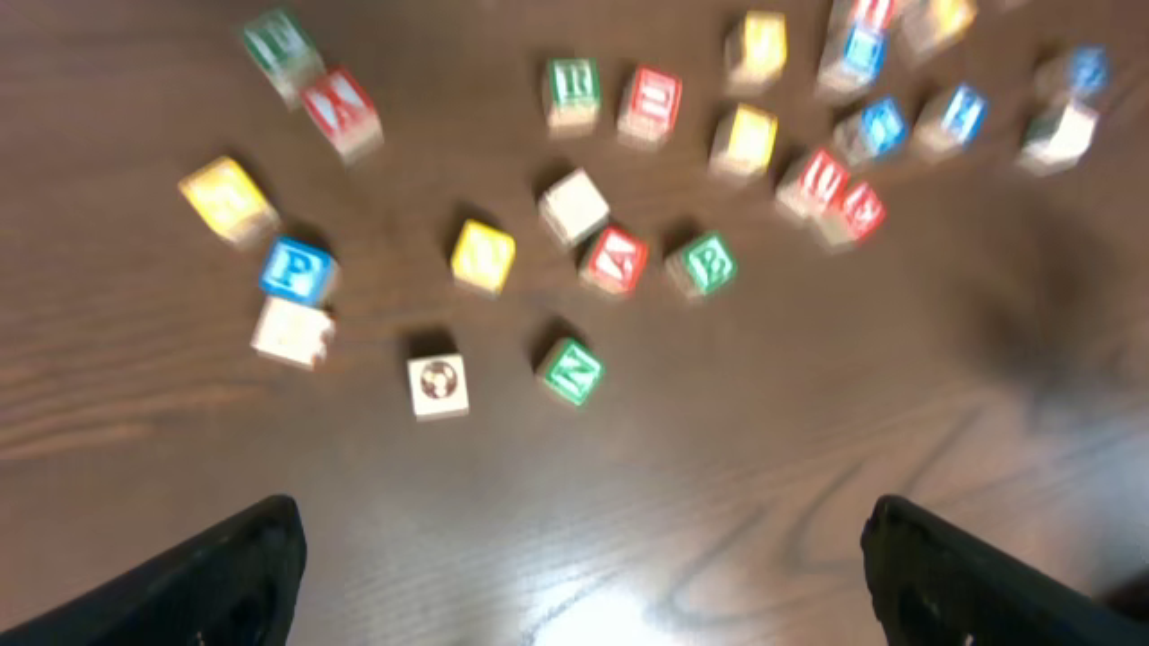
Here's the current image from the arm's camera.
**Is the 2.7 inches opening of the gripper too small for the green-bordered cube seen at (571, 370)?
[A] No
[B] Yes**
A

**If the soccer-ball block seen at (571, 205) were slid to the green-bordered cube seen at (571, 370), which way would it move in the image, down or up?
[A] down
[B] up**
A

